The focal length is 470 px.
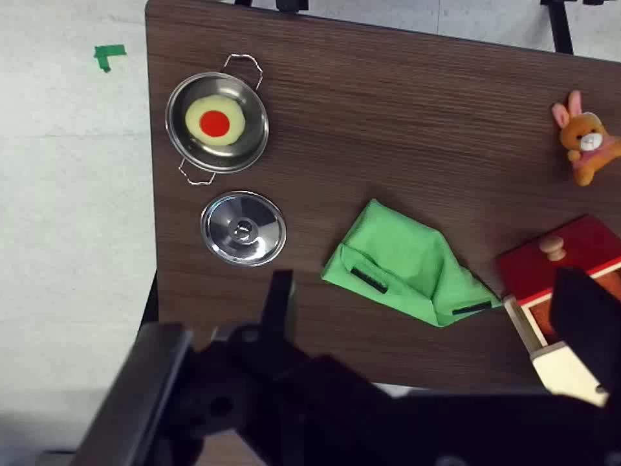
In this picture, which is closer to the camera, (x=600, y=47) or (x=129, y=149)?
(x=600, y=47)

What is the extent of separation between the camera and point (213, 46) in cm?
45.5

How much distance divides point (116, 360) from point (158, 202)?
4.194ft

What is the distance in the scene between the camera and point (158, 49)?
46.2cm

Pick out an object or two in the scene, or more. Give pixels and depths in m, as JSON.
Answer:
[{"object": "silver pot", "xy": [257, 126], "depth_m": 0.480}]

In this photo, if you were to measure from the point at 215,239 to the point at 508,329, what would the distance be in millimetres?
378

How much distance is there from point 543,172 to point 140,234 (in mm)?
1156

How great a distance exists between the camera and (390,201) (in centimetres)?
51.2

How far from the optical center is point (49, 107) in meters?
1.229

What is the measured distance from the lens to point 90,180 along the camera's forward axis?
131.3cm

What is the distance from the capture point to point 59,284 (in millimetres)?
1488

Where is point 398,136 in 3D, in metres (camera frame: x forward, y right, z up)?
(0.478, 0.090, 0.098)

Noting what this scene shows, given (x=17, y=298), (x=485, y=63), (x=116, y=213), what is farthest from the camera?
(x=17, y=298)

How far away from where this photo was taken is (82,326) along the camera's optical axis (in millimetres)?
1566

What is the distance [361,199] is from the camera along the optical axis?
514 millimetres

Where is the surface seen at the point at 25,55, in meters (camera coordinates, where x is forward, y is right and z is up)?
(1.174, -0.667, 0.418)

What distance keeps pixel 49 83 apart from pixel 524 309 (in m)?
1.203

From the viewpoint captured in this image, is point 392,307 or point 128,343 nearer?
point 392,307
